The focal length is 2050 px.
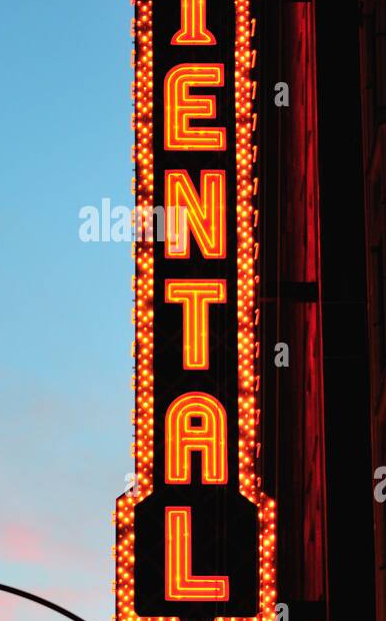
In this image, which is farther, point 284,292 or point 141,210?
point 284,292

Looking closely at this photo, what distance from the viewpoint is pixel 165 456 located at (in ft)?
99.8

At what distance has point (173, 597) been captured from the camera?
2981 centimetres

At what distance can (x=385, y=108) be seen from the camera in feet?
102

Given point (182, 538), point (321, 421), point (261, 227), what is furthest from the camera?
point (261, 227)

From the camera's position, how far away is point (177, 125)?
3194 cm

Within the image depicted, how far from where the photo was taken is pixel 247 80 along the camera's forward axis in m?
32.3

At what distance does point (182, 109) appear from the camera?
105 ft

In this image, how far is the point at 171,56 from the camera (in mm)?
32466

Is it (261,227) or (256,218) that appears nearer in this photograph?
(256,218)

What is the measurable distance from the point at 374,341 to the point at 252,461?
2.90 metres

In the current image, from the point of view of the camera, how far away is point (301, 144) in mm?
46593

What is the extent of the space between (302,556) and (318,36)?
1279cm

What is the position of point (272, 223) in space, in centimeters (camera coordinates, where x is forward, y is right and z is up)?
(5146, 200, 217)

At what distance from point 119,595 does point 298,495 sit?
60.5 feet

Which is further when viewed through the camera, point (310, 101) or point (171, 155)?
point (310, 101)

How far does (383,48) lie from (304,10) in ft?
39.3

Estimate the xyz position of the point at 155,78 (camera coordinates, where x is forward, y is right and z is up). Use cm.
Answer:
(3222, -59, 365)

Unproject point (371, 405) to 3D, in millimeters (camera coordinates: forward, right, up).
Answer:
(33038, 2868, -1518)

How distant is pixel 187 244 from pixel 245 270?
977 millimetres

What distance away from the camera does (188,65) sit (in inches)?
1275

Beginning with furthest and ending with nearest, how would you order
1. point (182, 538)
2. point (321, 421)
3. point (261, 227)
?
point (261, 227)
point (321, 421)
point (182, 538)

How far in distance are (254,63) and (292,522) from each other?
58.7ft
